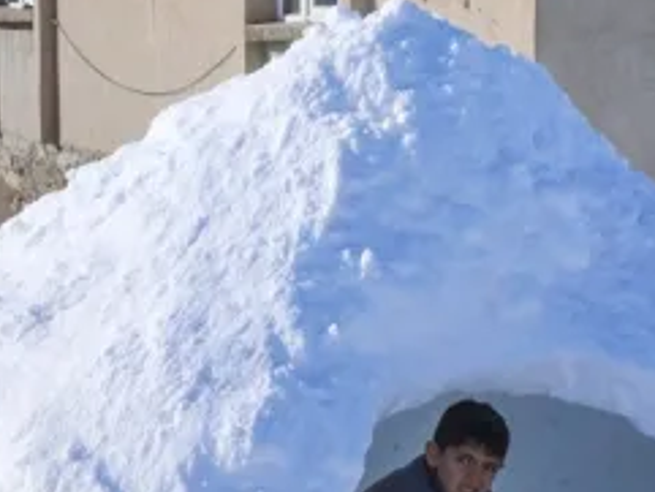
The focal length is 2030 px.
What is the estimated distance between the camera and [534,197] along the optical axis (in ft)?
15.9

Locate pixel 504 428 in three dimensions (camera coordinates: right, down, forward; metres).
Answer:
(0.43, 0.44, 4.86)

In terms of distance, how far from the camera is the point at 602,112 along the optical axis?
9.08m

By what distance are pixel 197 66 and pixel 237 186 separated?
7.05 metres

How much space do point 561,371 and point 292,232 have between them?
71 cm

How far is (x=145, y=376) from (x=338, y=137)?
30.8 inches

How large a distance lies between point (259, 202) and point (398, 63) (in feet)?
1.79

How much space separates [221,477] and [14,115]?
10.9 meters

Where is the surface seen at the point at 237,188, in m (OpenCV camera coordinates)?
(-0.22, -0.14, 4.97)

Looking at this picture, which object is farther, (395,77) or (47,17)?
(47,17)

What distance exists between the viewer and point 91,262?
5.12 metres

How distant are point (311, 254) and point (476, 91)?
26.8 inches

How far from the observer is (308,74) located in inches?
204

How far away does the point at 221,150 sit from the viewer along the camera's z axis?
16.8 feet

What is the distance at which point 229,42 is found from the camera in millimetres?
11553

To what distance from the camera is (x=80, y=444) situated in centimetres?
449

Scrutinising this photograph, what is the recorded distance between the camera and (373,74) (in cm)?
511

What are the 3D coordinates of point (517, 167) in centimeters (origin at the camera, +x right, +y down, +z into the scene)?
(46, -19, 489)

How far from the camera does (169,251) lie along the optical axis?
4925mm
